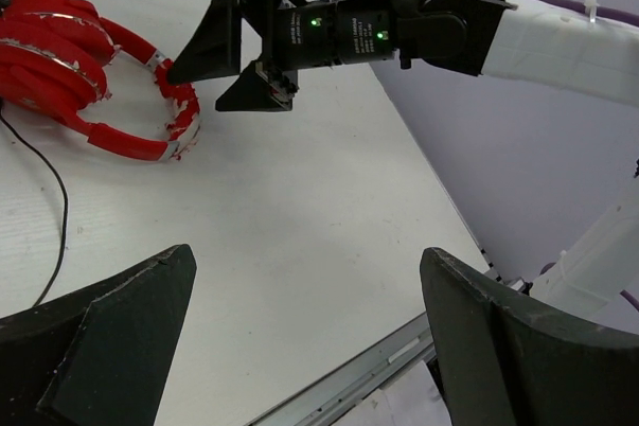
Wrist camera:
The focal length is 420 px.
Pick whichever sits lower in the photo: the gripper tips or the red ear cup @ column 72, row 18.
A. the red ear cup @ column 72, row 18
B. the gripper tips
B
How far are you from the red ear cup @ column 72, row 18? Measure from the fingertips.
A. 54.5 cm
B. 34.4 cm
B
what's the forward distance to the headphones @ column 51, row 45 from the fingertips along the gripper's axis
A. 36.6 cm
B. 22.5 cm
B
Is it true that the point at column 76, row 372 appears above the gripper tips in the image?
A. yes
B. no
B
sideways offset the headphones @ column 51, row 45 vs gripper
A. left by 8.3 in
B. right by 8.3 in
A
